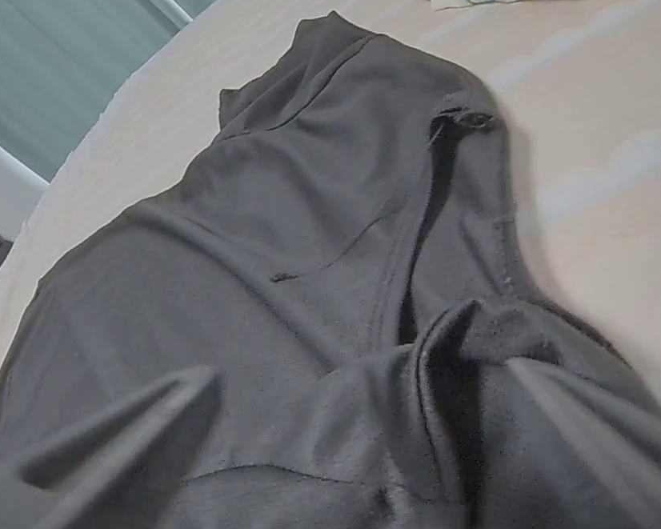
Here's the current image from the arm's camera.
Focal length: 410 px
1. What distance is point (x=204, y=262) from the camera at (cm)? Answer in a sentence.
The camera sees point (x=204, y=262) at a depth of 26.6 cm.
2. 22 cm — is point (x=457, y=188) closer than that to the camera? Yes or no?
yes
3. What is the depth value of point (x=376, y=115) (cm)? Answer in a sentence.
The depth at point (x=376, y=115) is 21.6 cm.
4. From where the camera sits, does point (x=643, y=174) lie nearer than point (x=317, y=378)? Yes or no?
yes
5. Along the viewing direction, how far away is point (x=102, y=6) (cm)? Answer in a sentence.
Relative to the camera, point (x=102, y=6) sits at a depth of 141.2 cm.
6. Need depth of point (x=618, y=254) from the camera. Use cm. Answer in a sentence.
Measured from the camera, point (x=618, y=254) is 11.4 cm away.
